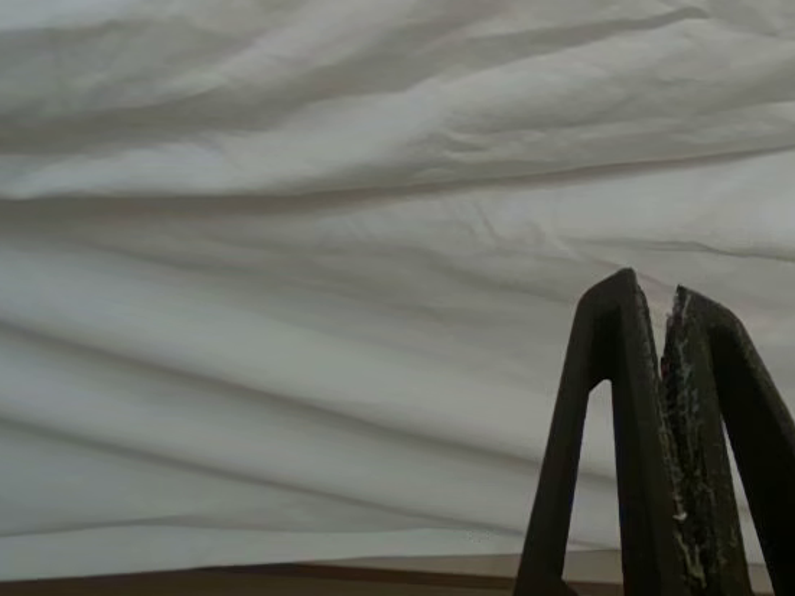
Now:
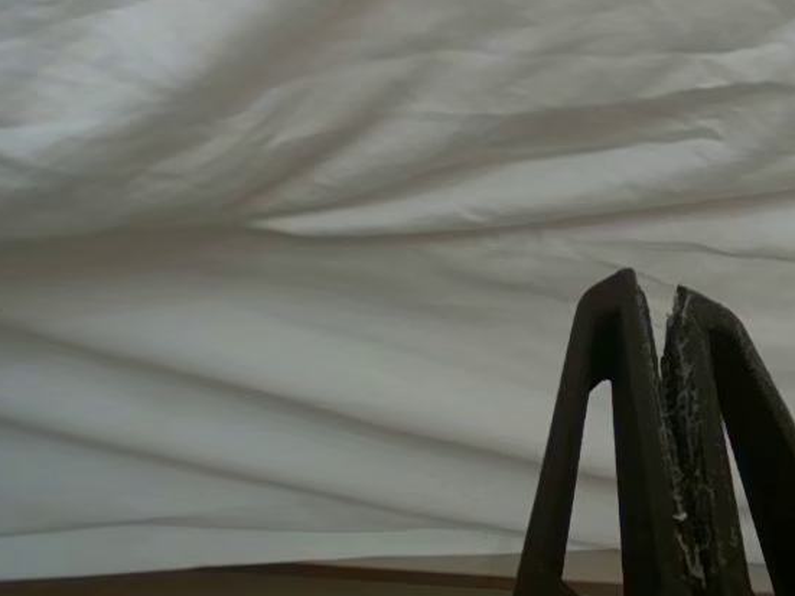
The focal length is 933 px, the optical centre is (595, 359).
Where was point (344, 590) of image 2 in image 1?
[343, 591]
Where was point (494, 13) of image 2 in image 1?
[491, 11]
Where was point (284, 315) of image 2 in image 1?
[282, 314]
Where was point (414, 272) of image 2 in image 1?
[412, 270]
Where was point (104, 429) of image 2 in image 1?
[102, 428]
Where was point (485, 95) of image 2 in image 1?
[482, 94]
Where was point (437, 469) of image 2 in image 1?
[436, 469]
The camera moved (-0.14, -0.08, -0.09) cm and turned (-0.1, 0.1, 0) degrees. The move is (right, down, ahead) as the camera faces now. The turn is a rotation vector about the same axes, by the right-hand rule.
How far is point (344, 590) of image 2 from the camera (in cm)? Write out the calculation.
Same point in image 1: (343, 591)
Lens distortion: small
Without the rotation = (343, 591) rotated by (0.1, -0.1, 0) degrees = (341, 589)
Disparity in x = 341 - 344 = -3 px, too small to triangulate
Depth by eye ≈ 84.0 cm
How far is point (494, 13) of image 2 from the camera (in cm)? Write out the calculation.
Same point in image 1: (491, 11)
Lens distortion: small
Without the rotation = (491, 11) rotated by (0.1, -0.1, 0) degrees = (489, 9)
Disparity in x = 489 - 494 = -5 px, too small to triangulate
Depth by eye ≈ 29.3 cm
